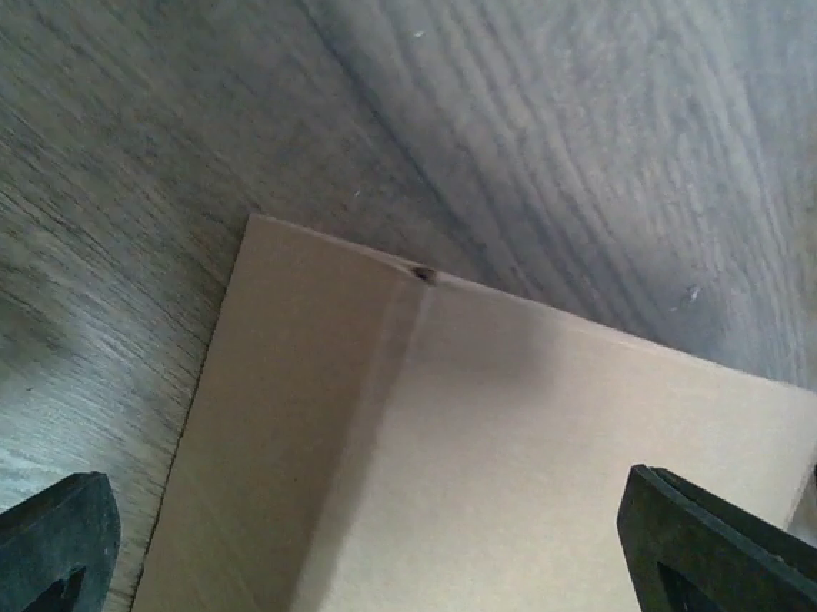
<question>If the wood grain at (586, 140) slid sideways at a constant speed, which way, left or right, would get it out of the photo later?</question>
<answer>Left.</answer>
<question>Poking the wood grain at (586, 140) so it moves toward the image's vertical centre line: left or right side?</question>
<answer>Right.</answer>
